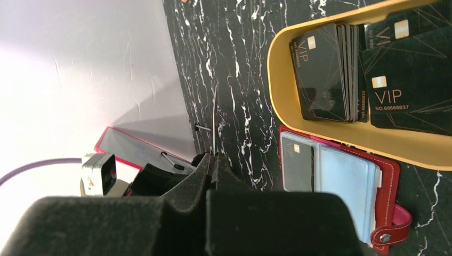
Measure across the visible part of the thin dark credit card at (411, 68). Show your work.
Real span ≈ 5.3 cm
Endpoints: (406, 38), (419, 111)
Span in pixels = √((419 − 406)² + (111 − 38)²) = 74 px
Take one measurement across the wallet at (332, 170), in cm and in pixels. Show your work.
Real span ≈ 16.6 cm
Endpoints: (280, 135), (410, 223)
Span in pixels = √((410 − 280)² + (223 − 135)²) = 157 px
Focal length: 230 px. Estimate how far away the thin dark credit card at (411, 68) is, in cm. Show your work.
Depth = focal length × real span / span in pixels = 230 × 5.3 / 74 = 16.5 cm
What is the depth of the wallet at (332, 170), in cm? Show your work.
Depth = focal length × real span / span in pixels = 230 × 16.6 / 157 = 24.3 cm
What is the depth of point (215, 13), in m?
0.417
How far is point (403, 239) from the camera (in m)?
0.204
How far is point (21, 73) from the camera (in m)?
0.600
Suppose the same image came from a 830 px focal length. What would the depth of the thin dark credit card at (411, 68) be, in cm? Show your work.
Depth = focal length × real span / span in pixels = 830 × 5.3 / 74 = 59.4 cm
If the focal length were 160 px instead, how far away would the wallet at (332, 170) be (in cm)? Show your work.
Depth = focal length × real span / span in pixels = 160 × 16.6 / 157 = 16.9 cm
